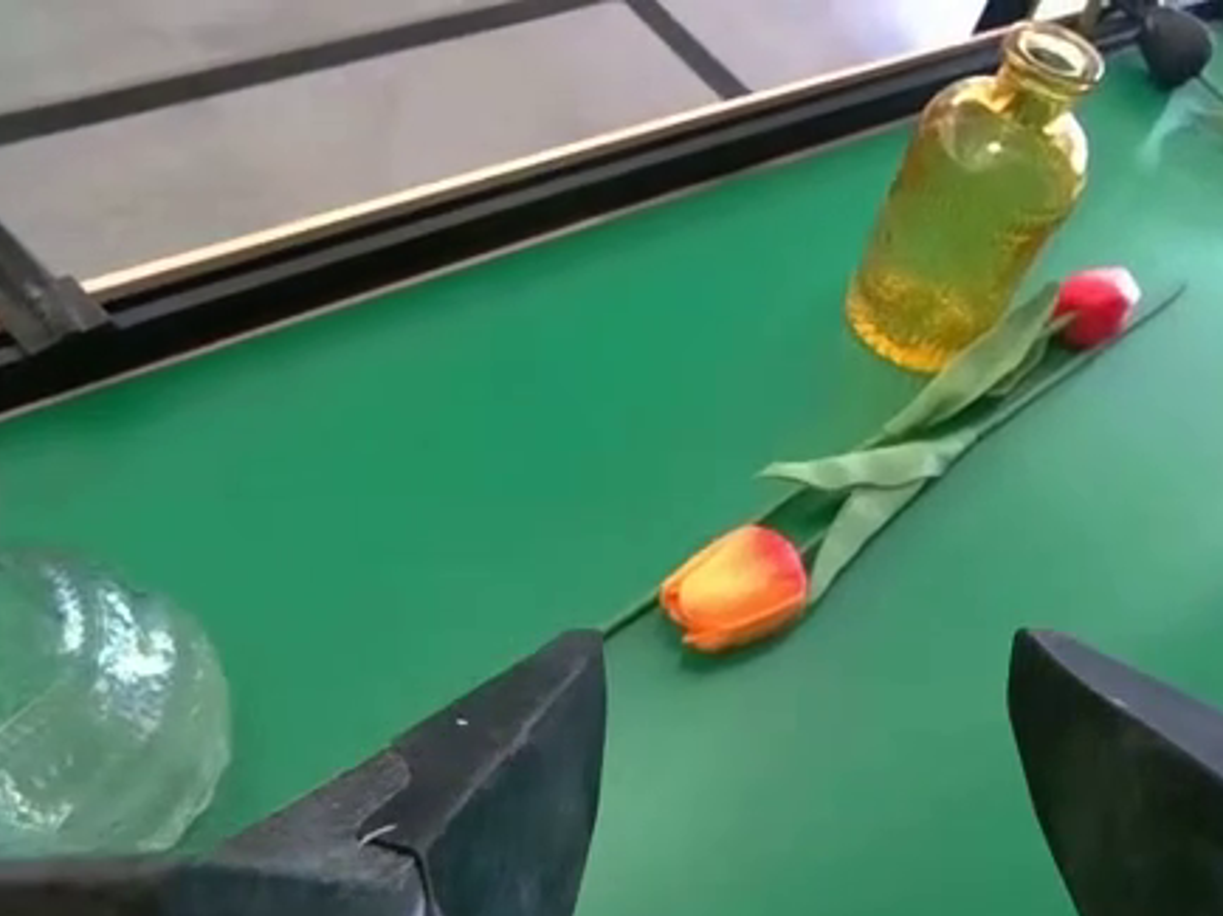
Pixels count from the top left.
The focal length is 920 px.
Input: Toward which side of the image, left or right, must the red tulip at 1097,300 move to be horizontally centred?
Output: Left.
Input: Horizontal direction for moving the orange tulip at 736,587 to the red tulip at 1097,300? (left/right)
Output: Right.
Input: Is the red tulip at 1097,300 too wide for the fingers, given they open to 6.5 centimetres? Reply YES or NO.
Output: NO.
